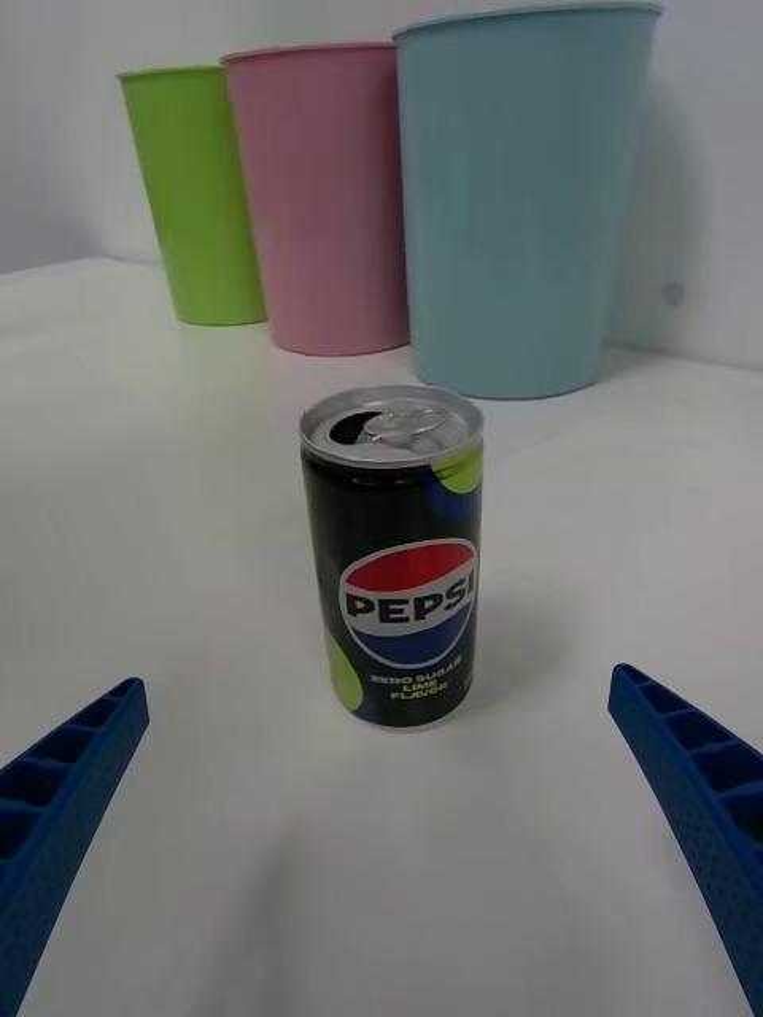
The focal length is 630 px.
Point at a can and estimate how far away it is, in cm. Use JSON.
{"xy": [393, 499], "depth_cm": 15.9}
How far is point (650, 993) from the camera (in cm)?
14.3
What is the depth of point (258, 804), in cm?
18.9
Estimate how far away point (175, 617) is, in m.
0.264
